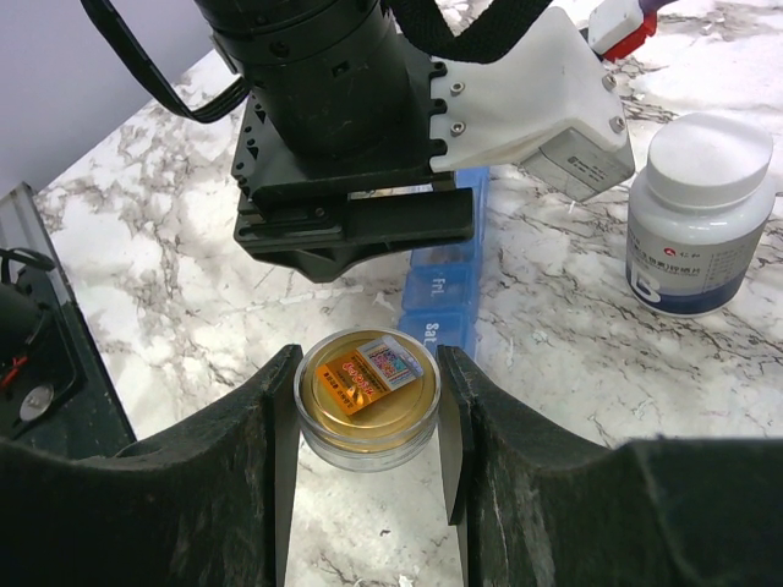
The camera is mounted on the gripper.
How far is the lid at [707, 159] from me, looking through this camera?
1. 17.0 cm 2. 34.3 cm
1

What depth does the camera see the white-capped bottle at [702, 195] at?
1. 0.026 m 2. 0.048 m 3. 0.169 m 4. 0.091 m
3

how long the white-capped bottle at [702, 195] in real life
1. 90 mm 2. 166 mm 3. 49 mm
1

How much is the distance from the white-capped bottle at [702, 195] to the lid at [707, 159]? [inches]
0.5 in

